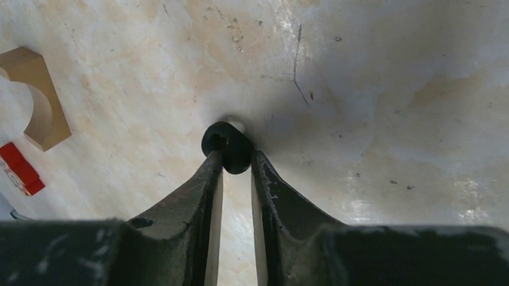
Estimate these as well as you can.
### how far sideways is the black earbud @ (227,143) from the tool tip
Left: 0.005m.

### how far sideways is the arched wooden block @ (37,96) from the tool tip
Left: 0.156m.

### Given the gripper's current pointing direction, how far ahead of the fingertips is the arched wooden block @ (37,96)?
0.090m.

